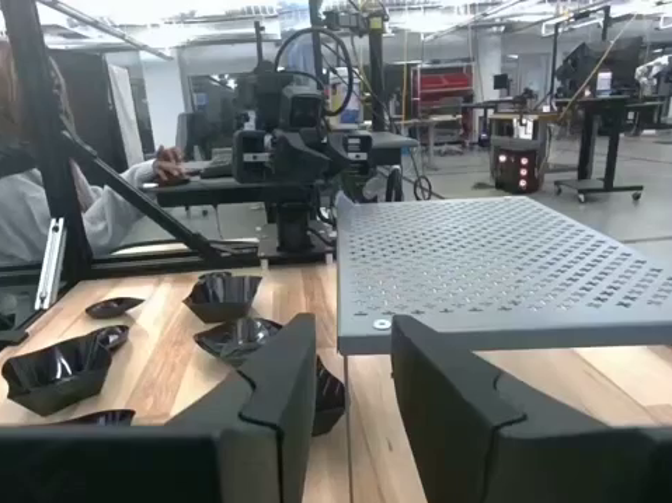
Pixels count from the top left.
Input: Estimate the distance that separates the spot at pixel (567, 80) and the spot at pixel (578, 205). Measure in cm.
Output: About 139cm, straight-line.
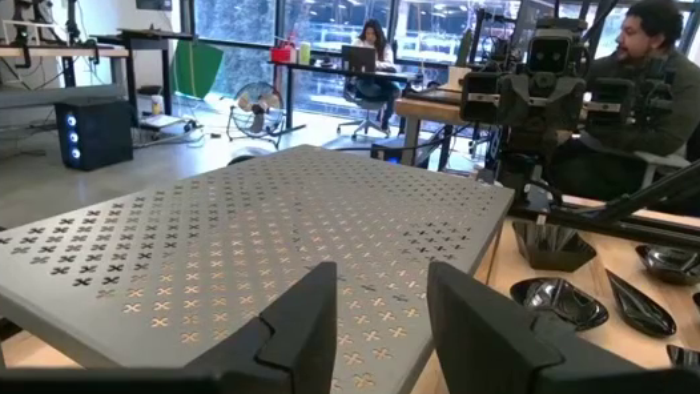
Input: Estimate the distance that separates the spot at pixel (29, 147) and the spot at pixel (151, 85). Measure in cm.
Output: About 135cm, straight-line.
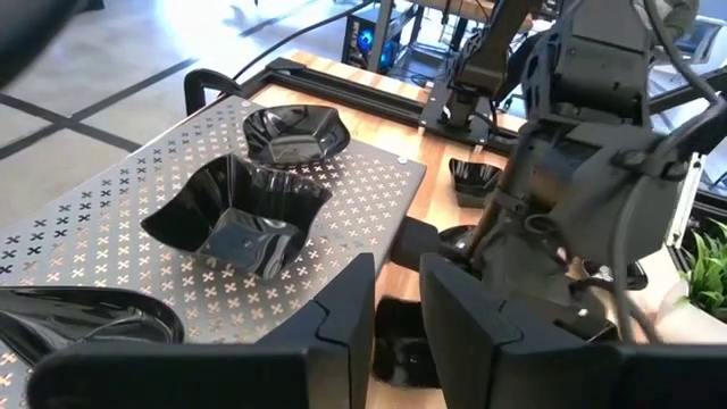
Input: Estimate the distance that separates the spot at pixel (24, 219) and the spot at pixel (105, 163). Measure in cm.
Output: About 168cm, straight-line.
